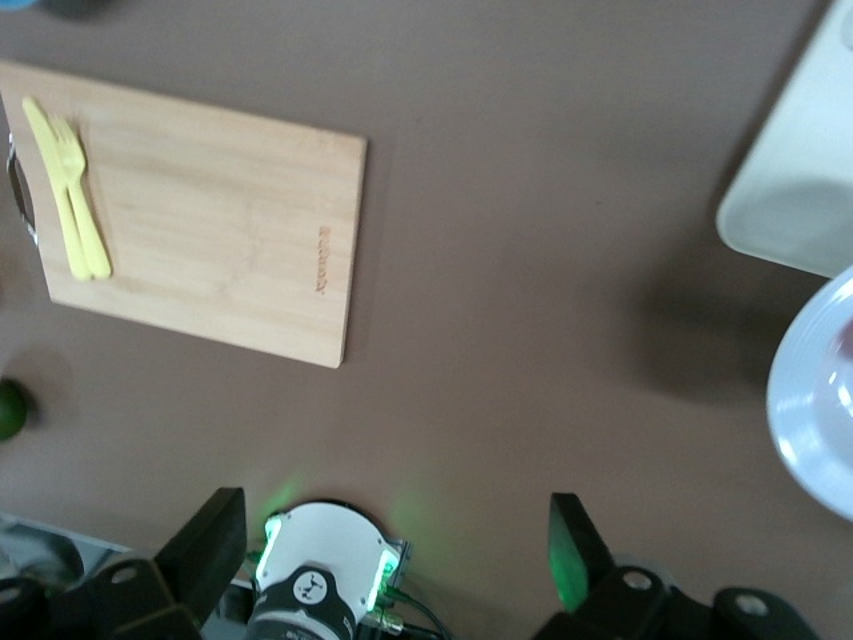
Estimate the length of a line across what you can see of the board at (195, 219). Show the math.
Actual size ≈ 35.5 cm
Edges: (11, 180), (354, 254)
Size in the image = sqrt((354 - 11)^2 + (254 - 180)^2) = 351 px
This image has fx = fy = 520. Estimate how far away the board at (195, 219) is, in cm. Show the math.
Distance = focal length * actual size / size in the image = 520 * 35.5 / 351 = 52.6 cm
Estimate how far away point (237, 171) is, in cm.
45.8
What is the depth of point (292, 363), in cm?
57.3
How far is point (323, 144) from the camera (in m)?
0.436
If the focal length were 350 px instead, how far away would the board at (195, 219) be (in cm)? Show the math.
Distance = focal length * actual size / size in the image = 350 * 35.5 / 351 = 35.4 cm
